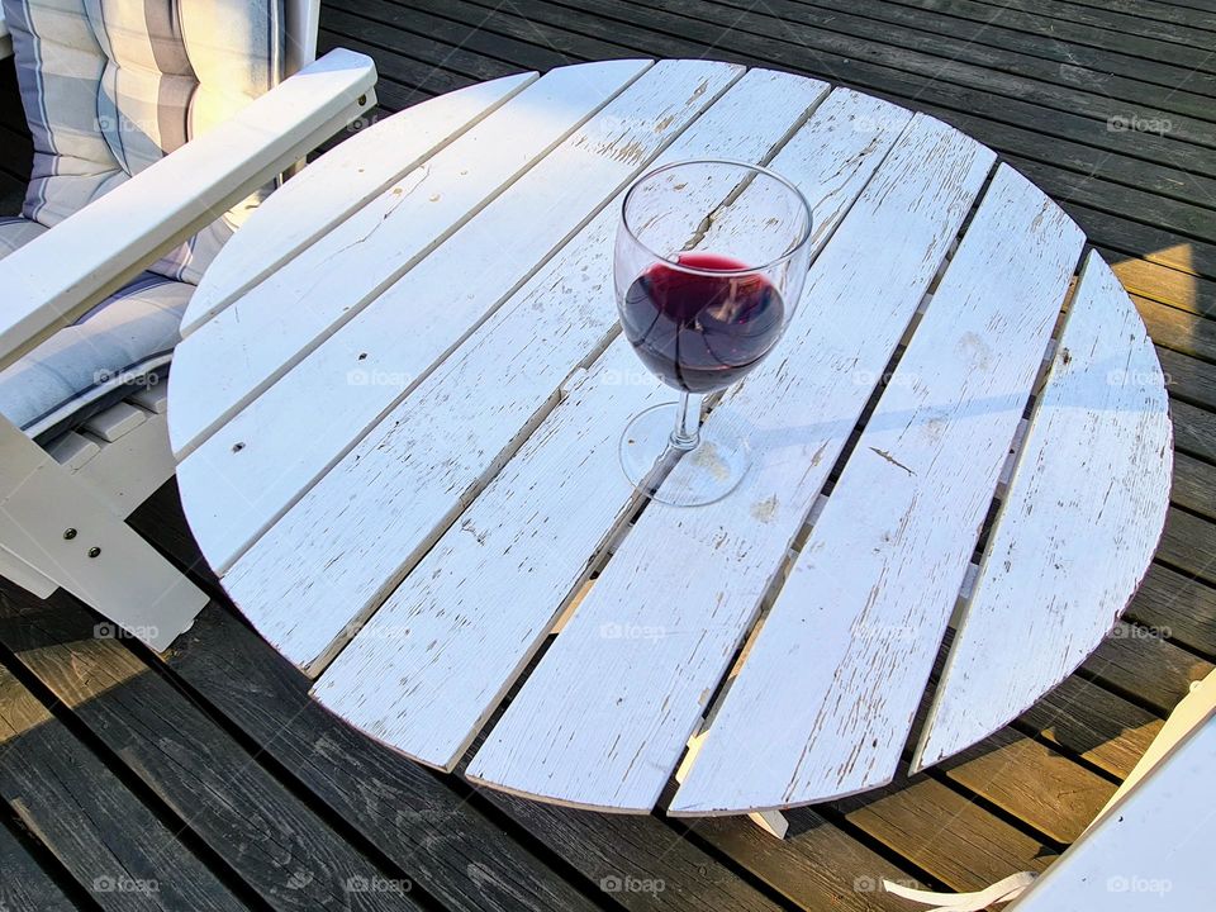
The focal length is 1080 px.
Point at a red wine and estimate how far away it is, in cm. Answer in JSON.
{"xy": [701, 322], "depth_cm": 47.4}
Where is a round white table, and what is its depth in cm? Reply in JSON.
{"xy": [518, 395], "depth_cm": 61.5}
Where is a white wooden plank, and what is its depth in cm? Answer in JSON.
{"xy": [744, 532], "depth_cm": 55.8}
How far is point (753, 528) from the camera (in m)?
0.56
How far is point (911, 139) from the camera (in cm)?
77.4
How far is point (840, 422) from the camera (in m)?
0.60
